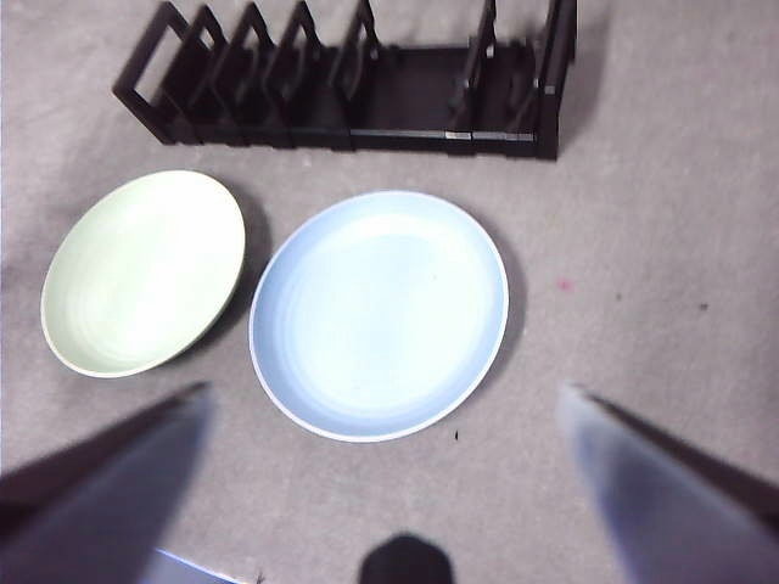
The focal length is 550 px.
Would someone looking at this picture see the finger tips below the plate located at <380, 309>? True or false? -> true
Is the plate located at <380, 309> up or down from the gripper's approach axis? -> down
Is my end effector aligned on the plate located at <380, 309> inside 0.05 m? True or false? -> false
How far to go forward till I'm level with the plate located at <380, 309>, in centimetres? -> around 28.4 cm
